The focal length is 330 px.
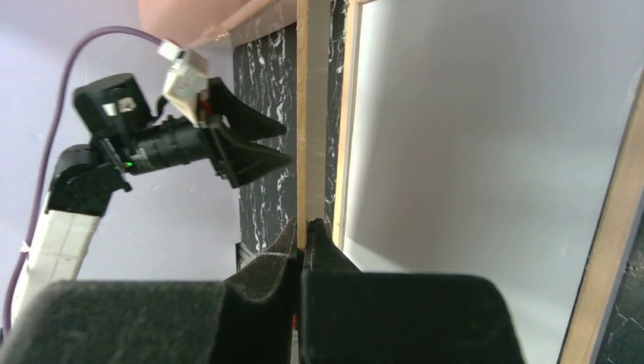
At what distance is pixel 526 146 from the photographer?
0.292 meters

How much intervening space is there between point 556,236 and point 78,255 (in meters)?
0.522

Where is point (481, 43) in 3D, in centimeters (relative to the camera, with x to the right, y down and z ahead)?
(15.3, -13.7, 31.5)

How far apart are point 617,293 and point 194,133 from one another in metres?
0.426

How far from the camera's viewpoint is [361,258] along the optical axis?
499mm

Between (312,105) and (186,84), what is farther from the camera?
(186,84)

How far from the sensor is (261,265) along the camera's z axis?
0.087 m

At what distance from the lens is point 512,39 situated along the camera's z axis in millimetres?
292

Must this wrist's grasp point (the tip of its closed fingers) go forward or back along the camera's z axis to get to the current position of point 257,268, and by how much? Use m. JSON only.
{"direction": "back", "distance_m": 0.064}

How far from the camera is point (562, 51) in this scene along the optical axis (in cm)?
26.2

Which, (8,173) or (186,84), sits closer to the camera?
(186,84)

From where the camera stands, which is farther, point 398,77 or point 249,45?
point 249,45

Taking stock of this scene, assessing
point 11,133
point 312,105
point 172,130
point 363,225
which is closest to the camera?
point 312,105

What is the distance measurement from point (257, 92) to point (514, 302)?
0.633 m

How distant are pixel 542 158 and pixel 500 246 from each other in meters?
0.093

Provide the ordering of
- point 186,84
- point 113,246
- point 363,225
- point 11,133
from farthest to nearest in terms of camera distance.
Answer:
point 113,246 → point 11,133 → point 363,225 → point 186,84

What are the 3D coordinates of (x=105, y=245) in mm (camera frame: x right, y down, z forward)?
(-507, 140, 764)

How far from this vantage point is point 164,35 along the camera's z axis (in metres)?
0.659

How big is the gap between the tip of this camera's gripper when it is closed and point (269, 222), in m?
0.631

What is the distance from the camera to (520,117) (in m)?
0.293

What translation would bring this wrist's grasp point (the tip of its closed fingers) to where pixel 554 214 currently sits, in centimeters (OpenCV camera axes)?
(20.6, 0.7, 12.9)

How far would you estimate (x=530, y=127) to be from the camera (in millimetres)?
287

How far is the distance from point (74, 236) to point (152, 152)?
140 mm

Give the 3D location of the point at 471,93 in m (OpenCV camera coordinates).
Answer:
(0.150, -0.092, 0.328)

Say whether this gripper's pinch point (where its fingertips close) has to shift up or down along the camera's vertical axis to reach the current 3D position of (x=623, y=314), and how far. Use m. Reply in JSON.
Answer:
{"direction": "down", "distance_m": 0.080}

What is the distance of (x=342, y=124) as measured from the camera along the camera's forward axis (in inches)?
19.35

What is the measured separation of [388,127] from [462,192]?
13.1cm
